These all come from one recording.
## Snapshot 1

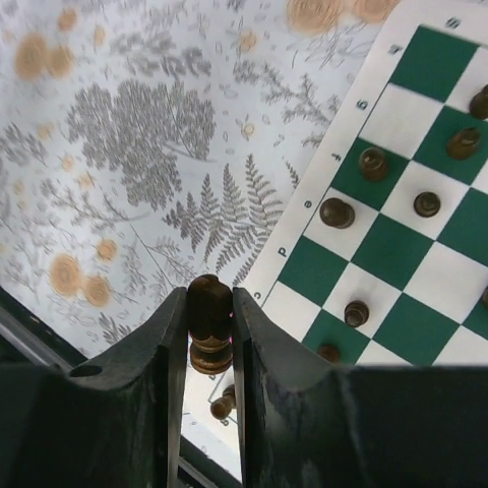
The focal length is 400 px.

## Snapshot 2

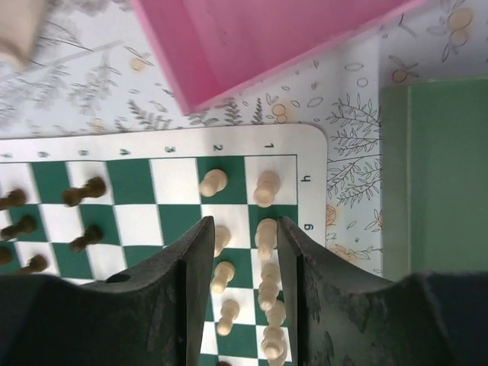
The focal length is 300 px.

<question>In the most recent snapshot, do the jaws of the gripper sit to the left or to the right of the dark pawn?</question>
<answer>right</answer>
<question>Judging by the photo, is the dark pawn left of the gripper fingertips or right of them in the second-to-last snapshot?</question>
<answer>right</answer>
